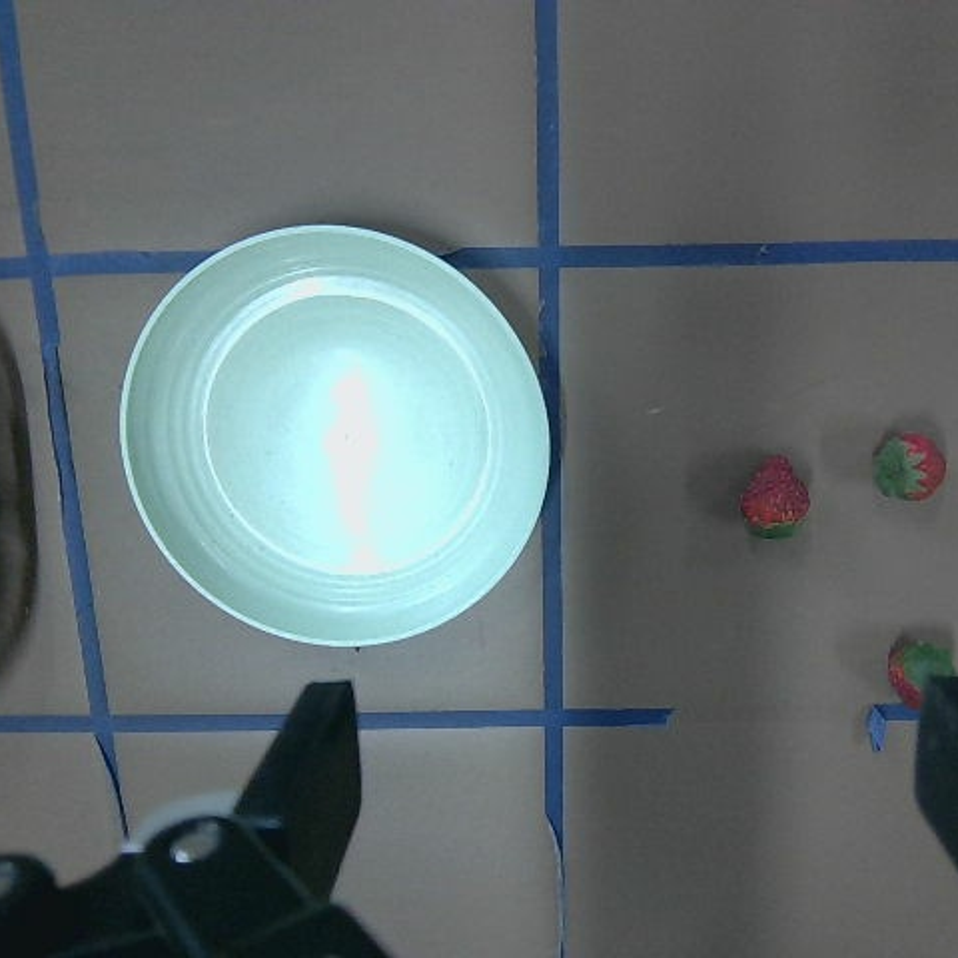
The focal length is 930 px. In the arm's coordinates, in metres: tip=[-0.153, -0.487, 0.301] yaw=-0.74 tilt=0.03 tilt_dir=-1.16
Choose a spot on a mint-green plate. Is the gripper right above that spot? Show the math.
Mint-green plate: pixel (334, 428)
Where the gripper would land: (592, 422)
Gap right in the image ≈ -0.123 m
Gap up in the image ≈ 0.000 m
Image right, in the arm's axes = (cos(yaw), sin(yaw)) = (cos(-0.74), sin(-0.74)) = (0.738, -0.674)
Image up, in the arm's axes = (-sin(yaw), cos(yaw)) = (0.674, 0.738)
Move = gap right · image right + gap up · image up = -0.123 · (0.738, -0.674) + 0.000 · (0.674, 0.738) = (-0.091, 0.083) m
Target = tip + move = (-0.153, -0.487) + (-0.091, 0.083) = (-0.244, -0.404) m
Distance to move = √((-0.091)² + 0.083²) = 0.123 m
Lined up (within 0.02 m)? 0.123 ≥ 0.02, so no
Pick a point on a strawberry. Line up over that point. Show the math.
Strawberry: pixel (773, 503)
Where the gripper would land: (592, 422)
Gap right in the image ≈ 0.084 m
Gap up in the image ≈ -0.036 m
Image right, in the arm's axes = (cos(yaw), sin(yaw)) = (cos(-0.74), sin(-0.74)) = (0.738, -0.674)
Image up, in the arm's axes = (-sin(yaw), cos(yaw)) = (0.674, 0.738)
Move = gap right · image right + gap up · image up = 0.084 · (0.738, -0.674) + (-0.036) · (0.674, 0.738) = (0.038, -0.083) m
Target = tip + move = (-0.153, -0.487) + (0.038, -0.083) = (-0.115, -0.570) m
Distance to move = √(0.038² + (-0.083)²) = 0.091 m
Lined up before the move (within 0.02 m)? 0.091 ≥ 0.02, so no
